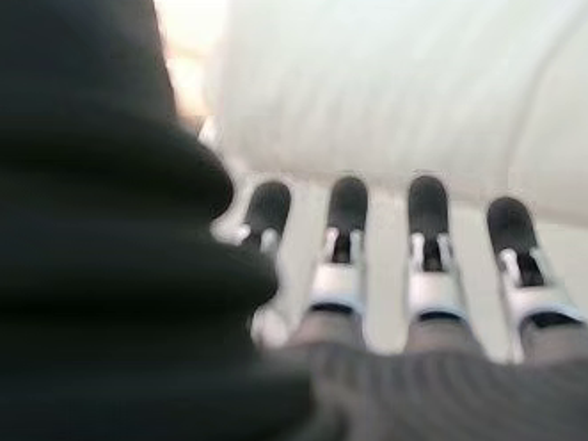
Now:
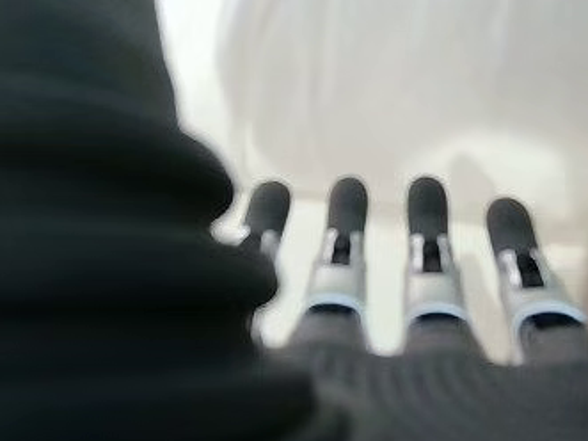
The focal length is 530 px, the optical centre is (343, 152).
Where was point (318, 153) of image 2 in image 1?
[566, 196]
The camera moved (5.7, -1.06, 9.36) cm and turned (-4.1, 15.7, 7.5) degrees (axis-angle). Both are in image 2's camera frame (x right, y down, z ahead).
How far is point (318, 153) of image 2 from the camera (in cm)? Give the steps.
Match in image 1: (566, 196)
Lens distortion: small
Without the rotation = (566, 196) rotated by (4.1, -15.7, -7.5) degrees = (410, 138)
Parallax in x = 410 - 318 = 92 px
Pixels from centre = 410 - 343 = 67 px
Depth = (focal length × move right - pixels from centre × move ahead) / parallax = (530 × 5.7 - 67 × 9.36) / 92 = (3021 - 627.12) / 92 = 2393.88 / 92 = 26.0 cm
